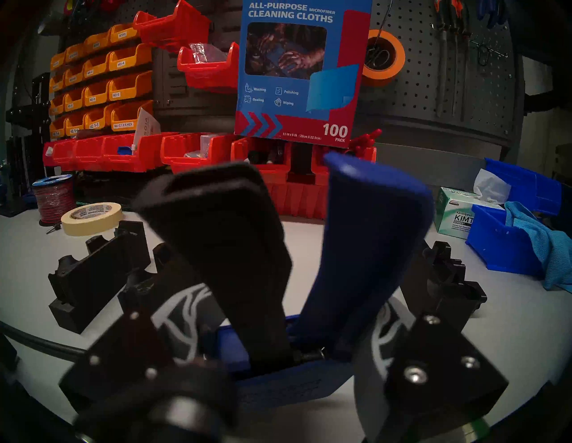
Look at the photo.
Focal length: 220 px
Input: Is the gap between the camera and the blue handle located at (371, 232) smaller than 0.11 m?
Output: Yes
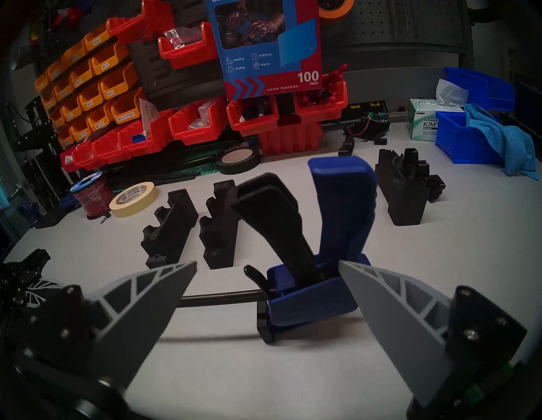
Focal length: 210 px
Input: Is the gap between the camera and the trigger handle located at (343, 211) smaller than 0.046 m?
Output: No
